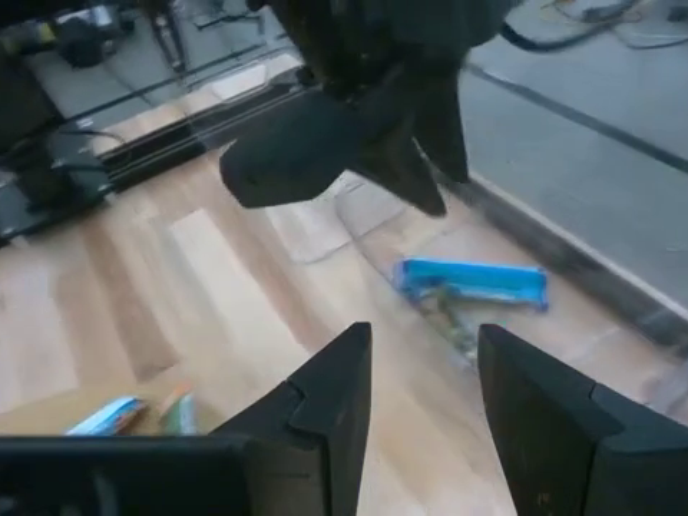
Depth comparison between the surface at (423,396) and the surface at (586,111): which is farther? It would be the surface at (586,111).
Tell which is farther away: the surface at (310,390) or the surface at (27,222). I'd go with the surface at (27,222).
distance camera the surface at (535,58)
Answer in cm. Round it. It's 247 cm away.
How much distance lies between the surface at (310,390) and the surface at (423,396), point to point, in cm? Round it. Roughly 31 cm.
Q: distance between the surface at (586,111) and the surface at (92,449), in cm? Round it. 245 cm or so.
